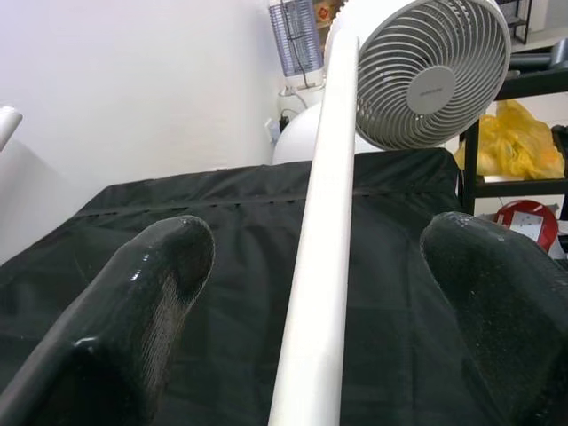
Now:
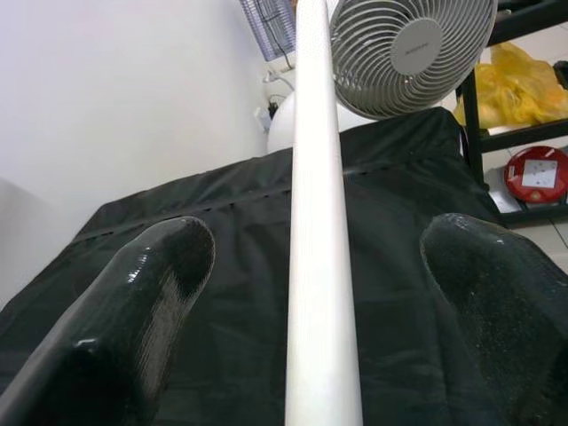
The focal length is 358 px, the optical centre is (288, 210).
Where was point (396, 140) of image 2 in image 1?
[399, 171]
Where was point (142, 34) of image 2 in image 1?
[175, 31]
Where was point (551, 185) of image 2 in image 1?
[535, 239]
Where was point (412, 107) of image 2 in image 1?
[418, 144]
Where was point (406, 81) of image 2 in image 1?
[417, 119]
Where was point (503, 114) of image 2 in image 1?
[500, 164]
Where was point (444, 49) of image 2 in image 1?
[455, 96]
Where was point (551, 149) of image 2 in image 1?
[540, 205]
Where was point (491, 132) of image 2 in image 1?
[486, 180]
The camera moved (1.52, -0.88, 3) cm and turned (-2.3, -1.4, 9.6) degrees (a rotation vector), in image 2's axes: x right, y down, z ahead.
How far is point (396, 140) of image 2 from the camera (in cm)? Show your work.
Same point in image 1: (399, 171)
Lens distortion: small
Corrected for the turn = (399, 171) rotated by (2.3, 1.4, -9.6) degrees = (400, 137)
Parallax in x = 400 - 396 = 4 px, too small to triangulate
Estimated depth: about 47.2 cm
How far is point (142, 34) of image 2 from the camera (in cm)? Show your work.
Same point in image 1: (175, 31)
Lens distortion: small
Corrected for the turn = (175, 31) rotated by (2.3, 1.4, -9.6) degrees = (153, 35)
Parallax in x = 153 - 142 = 11 px
Pixels from centre = 153 - 288 = -135 px
Depth = (focal length * move right - pixels from centre * move ahead) / parallax = (358 * 1.52 - (-135) * 3) / 11 = (544.16 - (-405)) / 11 = 949.16 / 11 = 86.3 cm
